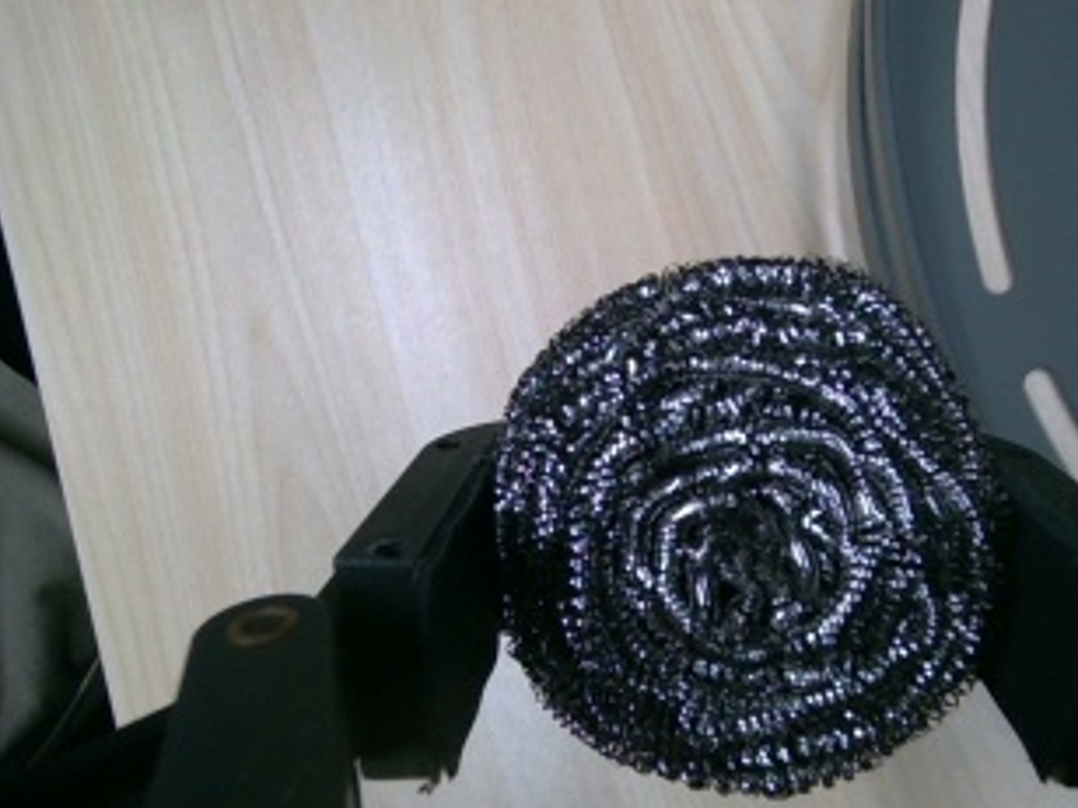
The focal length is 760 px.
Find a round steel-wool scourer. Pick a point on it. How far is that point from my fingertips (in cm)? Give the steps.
Where the fingertips would meet: pixel (706, 463), depth ≈ 11.2 cm
Round steel-wool scourer: pixel (747, 487), depth ≈ 6.5 cm
Ahead = object depth − fingertip depth = 6.5 − 11.2 = -4.7 cm
Right of the fingertips ≈ 0.0 cm
Down from the fingertips ≈ -0.1 cm
Distance = √(ahead² + right² + down²) = √((-4.7)² + 0.0² + (-0.1)²) = 4.7 cm
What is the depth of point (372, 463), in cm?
20.9
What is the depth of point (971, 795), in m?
0.188
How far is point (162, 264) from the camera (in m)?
0.219
